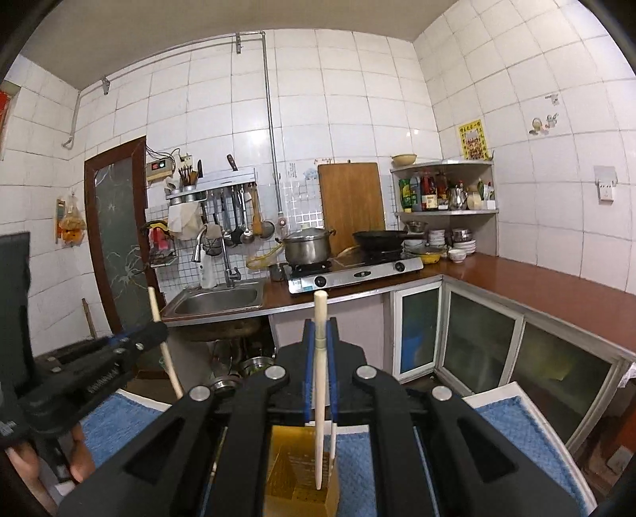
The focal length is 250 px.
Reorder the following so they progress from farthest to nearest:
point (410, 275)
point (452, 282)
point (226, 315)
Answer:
point (410, 275)
point (452, 282)
point (226, 315)

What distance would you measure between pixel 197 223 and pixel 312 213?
731 mm

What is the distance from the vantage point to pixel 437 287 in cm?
119.3

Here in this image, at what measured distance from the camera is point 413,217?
1695mm

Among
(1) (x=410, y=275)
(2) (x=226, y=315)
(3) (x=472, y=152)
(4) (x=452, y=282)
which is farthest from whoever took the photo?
(3) (x=472, y=152)

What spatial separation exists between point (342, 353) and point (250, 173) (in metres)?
1.51

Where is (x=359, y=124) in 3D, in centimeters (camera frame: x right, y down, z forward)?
(28.9, -97.3, 153.6)

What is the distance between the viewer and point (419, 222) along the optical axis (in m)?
1.65

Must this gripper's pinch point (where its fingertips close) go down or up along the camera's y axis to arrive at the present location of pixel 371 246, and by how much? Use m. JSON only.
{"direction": "up", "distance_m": 0.119}

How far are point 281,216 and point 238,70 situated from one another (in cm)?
115.1

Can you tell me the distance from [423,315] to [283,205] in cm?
107.4

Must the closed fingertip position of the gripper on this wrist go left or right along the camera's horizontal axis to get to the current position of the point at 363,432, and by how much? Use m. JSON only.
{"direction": "right", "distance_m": 0.083}

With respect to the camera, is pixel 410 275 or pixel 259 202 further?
pixel 259 202

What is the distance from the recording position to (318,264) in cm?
127.1

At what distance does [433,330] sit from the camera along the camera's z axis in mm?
1254

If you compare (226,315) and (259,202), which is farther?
(259,202)

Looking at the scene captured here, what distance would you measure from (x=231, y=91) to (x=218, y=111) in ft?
0.60

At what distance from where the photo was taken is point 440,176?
150.7cm

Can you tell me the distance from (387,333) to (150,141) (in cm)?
196.6

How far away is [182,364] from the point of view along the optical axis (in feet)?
3.55

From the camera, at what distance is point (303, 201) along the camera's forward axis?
1.55 m

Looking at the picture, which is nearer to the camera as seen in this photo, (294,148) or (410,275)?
(410,275)

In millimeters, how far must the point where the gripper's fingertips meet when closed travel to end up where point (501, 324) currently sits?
1045

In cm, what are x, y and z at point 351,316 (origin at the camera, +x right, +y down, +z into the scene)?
(16.3, 27.3, 117.8)

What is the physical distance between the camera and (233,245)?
4.638 feet

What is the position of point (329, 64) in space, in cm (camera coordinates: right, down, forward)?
(8.2, -148.1, 140.6)

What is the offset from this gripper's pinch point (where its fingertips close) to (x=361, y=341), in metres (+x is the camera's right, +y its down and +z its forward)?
(0.226, 0.388, 1.104)
